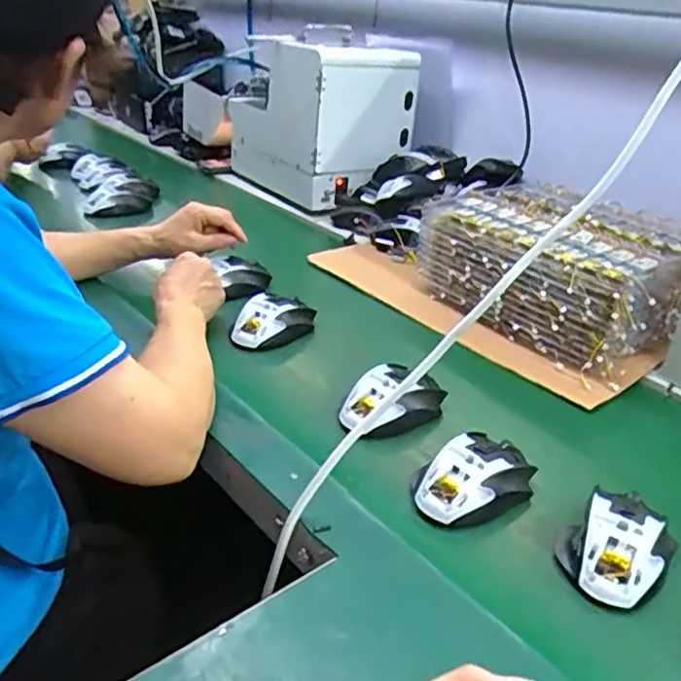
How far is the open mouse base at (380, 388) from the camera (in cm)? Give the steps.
Edges: (344, 401), (443, 401)
Real size: about 9.7 cm
Apparent size = 443 - 344 = 99 px
Focal length: about 660 px
Depth = focal length * real size / apparent size = 660 * 9.7 / 99 = 64.7 cm
